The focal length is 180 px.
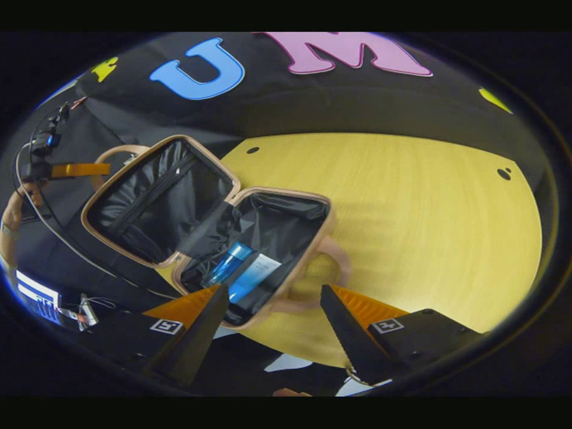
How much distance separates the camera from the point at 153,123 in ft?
1.519

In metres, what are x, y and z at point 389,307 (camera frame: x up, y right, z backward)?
(-0.070, 0.075, -0.091)

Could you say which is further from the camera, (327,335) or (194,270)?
(194,270)

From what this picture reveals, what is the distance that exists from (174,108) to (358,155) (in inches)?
26.53

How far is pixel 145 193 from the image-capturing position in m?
0.307

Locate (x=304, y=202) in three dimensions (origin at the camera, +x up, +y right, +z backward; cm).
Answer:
(2.5, 3.5, -34.6)

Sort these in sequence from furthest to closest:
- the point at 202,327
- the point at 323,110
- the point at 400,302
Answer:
the point at 323,110 > the point at 400,302 > the point at 202,327

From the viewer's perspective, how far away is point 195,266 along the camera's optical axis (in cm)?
35.8

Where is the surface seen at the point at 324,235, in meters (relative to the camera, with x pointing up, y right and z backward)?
(-0.037, 0.062, -0.283)

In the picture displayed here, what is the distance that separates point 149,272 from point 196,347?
1.115 m

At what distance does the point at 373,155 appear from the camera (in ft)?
1.464

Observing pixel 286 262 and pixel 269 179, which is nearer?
pixel 286 262

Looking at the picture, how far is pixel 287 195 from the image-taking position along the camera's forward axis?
0.358 meters

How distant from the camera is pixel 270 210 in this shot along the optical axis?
41.6 centimetres

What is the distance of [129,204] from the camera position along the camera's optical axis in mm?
284

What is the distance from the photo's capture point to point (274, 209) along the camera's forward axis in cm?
40.9

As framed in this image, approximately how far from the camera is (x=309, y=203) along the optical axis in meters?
0.339

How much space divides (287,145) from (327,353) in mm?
690

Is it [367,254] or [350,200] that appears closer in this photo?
[367,254]

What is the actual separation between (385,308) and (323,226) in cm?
18.9

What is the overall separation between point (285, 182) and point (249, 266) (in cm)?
27.7

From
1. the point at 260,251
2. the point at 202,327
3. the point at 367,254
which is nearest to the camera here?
the point at 202,327

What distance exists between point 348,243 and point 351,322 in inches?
9.48
